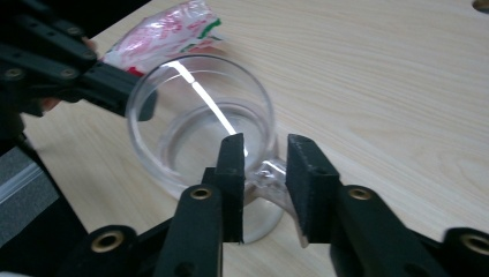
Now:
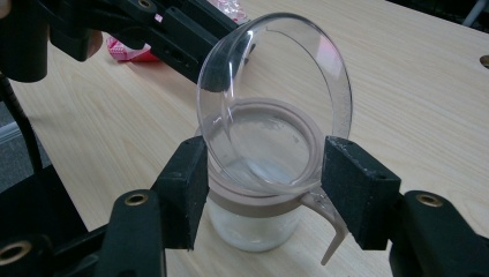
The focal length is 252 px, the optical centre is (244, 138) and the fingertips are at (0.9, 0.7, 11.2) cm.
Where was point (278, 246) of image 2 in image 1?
[266, 234]
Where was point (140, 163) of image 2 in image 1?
[135, 176]
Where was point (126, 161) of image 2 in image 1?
[123, 175]
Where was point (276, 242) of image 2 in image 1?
[263, 231]
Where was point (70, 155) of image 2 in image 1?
[74, 177]
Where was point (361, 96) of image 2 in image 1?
[341, 70]
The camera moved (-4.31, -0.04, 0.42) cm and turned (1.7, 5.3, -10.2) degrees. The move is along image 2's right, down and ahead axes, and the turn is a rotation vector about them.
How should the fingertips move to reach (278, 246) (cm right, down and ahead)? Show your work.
Same point in image 1: (266, 234)
Lens distortion: small
Corrected for the turn = (266, 234) rotated by (-1.7, -5.3, 10.2) degrees = (225, 243)
Shift in x = 225 - 278 = -53 px
Pixels from centre = 225 - 244 = -19 px
Depth = (focal length × move right - pixels from centre × move ahead) / shift = (252 × (-4.31) - (-19) × 0.42) / (-53) = (-1086.12 - (-7.98)) / (-53) = -1078.14 / (-53) = 20.3 cm
Right of the camera = (x - centre x) × depth / focal length = (278 - 244) × 20.3 / 252 = 2.7 cm
Down from the camera = (y - centre y) × depth / focal length = (246 - 138) × 20.3 / 252 = 8.7 cm
From the fingertips = (right, down, depth) - fingertips = (2.7, 8.7, 20.3) - (0.9, 0.7, 11.2) = (1.8, 8.0, 9.1) cm
Would the fingertips close on that exact spot? no
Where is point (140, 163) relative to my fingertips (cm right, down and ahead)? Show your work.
Same point in image 1: (135, 176)
Lens distortion: small
Corrected for the turn = (135, 176) rotated by (-1.7, -5.3, 10.2) degrees = (100, 163)
Shift in x = 100 - 140 = -40 px
Pixels from centre = 100 - 244 = -144 px
Depth = (focal length × move right - pixels from centre × move ahead) / shift = (252 × (-4.31) - (-144) × 0.42) / (-40) = (-1086.12 - (-60.48)) / (-40) = -1025.64 / (-40) = 25.6 cm
Right of the camera = (x - centre x) × depth / focal length = (140 - 244) × 25.6 / 252 = -10.6 cm
Down from the camera = (y - centre y) × depth / focal length = (163 - 138) × 25.6 / 252 = 2.5 cm
From the fingertips = (right, down, depth) - fingertips = (-10.6, 2.5, 25.6) - (0.9, 0.7, 11.2) = (-11.5, 1.8, 14.4) cm
Would the fingertips close on that exact spot? no
